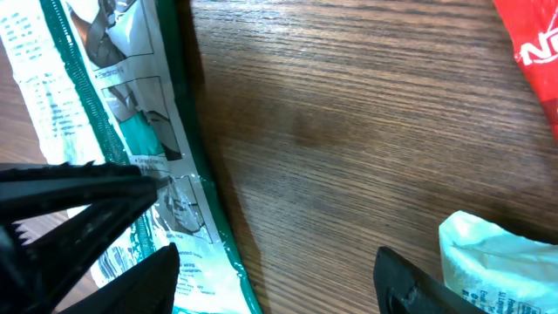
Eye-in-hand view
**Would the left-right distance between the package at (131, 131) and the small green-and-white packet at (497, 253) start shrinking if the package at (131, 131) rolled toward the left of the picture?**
no

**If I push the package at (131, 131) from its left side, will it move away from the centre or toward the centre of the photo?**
toward the centre

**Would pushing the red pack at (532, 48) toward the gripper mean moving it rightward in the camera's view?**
no

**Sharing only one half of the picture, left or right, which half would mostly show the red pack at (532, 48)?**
right

